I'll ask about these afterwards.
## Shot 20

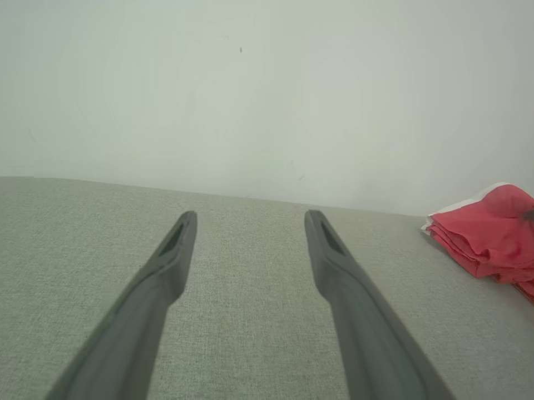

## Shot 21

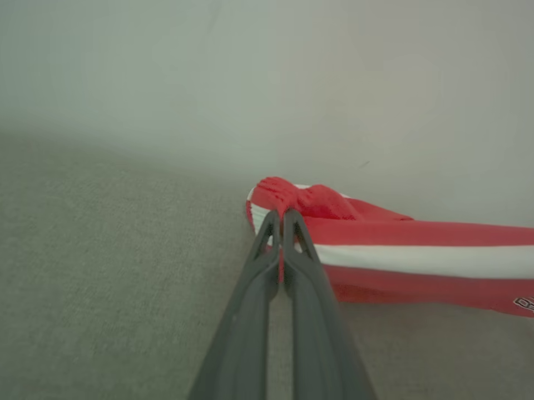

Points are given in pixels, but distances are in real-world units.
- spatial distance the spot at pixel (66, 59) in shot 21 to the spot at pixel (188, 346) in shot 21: 15.2 inches.
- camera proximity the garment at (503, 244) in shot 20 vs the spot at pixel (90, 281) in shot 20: The spot at pixel (90, 281) in shot 20.
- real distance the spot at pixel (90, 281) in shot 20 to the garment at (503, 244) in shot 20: 21.5 inches.
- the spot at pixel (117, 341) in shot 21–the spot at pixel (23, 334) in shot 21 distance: 1.9 inches.
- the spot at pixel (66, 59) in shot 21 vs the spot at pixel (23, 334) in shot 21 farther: The spot at pixel (66, 59) in shot 21.
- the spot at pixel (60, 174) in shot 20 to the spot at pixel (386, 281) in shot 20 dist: 26.2 inches.
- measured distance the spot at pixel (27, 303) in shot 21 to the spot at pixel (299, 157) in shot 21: 14.3 inches.
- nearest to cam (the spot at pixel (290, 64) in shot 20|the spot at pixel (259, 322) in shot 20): The spot at pixel (259, 322) in shot 20.
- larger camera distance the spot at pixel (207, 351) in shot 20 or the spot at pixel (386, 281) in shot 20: The spot at pixel (386, 281) in shot 20.
